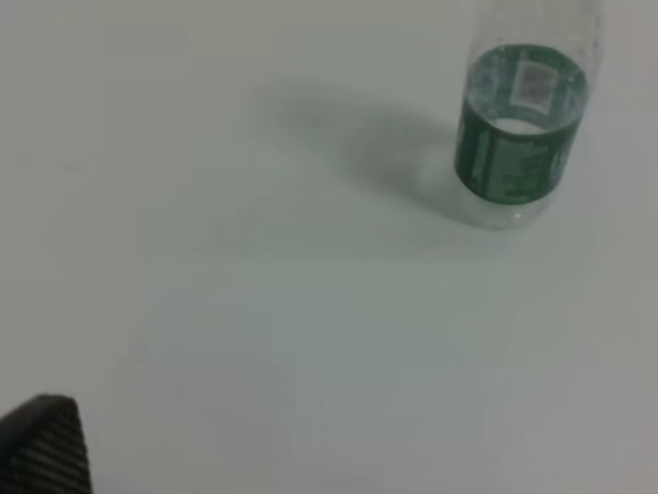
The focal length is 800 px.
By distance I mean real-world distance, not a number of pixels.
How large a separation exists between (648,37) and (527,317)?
0.798ft

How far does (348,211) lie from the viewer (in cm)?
42.3

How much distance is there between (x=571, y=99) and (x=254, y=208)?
0.170 meters

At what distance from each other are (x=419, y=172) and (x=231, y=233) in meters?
0.109

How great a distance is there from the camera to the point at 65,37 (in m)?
0.513

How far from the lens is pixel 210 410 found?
1.148 feet

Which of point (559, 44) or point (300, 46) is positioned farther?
point (300, 46)

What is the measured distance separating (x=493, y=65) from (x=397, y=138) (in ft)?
0.401

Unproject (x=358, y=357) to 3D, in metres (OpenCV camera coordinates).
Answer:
(0.014, 0.051, 0.367)

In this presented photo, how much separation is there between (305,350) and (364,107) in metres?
0.170

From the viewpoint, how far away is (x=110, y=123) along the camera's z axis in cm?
46.4

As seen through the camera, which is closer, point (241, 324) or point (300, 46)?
point (241, 324)

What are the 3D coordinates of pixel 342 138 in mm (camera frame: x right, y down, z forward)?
(8, -62, 457)

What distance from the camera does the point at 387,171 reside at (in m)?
0.441

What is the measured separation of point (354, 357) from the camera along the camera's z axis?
0.367 m

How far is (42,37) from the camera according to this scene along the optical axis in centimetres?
51.3

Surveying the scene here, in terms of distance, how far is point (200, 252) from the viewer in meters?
0.405

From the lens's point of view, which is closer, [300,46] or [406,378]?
[406,378]

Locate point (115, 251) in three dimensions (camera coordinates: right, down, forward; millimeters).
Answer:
(-106, 2, 406)

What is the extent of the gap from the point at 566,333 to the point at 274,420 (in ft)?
0.469

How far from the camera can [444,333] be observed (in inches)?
14.74
